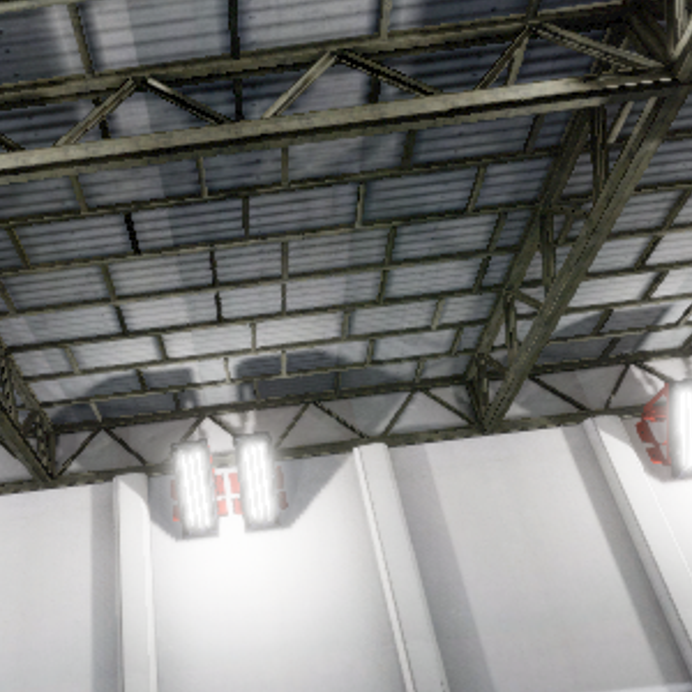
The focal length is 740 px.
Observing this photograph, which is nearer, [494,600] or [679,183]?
[679,183]

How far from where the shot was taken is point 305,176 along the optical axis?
28.2 ft

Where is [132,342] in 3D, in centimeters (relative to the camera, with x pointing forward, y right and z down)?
(1096, -330, -7)

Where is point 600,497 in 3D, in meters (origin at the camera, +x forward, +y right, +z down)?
(13.17, 3.86, 2.30)

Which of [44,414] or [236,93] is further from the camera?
[44,414]

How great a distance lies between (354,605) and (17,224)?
7614 mm

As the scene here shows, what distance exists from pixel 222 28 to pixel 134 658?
8.96 metres

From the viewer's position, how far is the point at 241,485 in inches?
470

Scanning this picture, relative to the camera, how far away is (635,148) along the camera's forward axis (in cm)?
776

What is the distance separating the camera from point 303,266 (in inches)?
400

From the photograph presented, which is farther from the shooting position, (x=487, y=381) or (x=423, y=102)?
(x=487, y=381)

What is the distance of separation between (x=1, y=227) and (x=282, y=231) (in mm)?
3504

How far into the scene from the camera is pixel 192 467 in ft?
38.5

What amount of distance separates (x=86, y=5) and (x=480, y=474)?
9800 mm

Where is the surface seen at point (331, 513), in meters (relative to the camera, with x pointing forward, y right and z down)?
(12.58, -0.36, 2.66)

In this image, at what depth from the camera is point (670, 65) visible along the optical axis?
22.9 ft

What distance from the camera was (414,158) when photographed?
876 centimetres

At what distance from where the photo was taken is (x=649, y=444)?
45.0 feet

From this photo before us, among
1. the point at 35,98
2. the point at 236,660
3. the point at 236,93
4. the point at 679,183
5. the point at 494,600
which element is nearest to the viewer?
the point at 35,98

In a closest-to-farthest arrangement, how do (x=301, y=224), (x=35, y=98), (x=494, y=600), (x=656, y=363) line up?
(x=35, y=98) < (x=301, y=224) < (x=494, y=600) < (x=656, y=363)

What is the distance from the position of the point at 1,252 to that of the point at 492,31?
6.11m

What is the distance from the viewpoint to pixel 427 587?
12182 mm

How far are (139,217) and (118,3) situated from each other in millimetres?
2964
